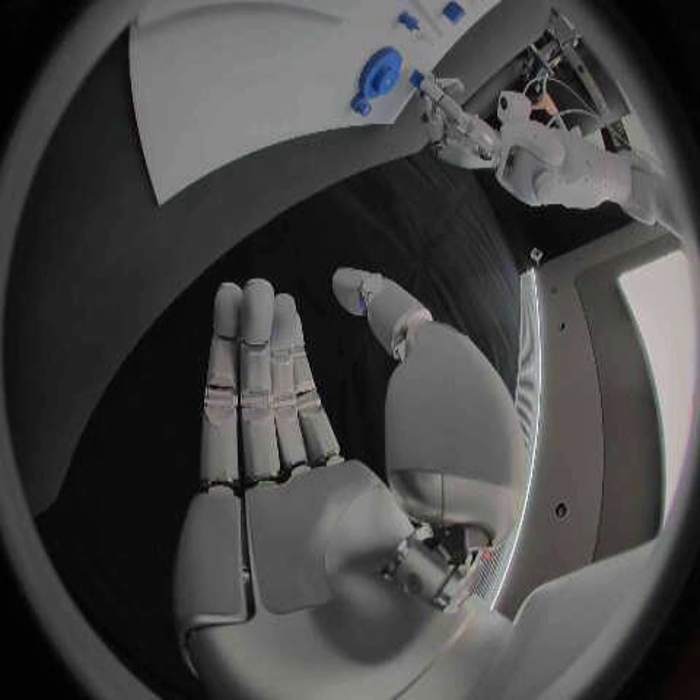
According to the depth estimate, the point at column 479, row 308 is 45.8in from the camera.
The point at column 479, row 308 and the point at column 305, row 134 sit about 54.6in from each other.
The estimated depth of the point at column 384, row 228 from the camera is 33.0in.
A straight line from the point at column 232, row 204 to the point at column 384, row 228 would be 31.1in long.
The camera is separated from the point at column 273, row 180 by 8.3in.
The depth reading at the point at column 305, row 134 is 7.0in.
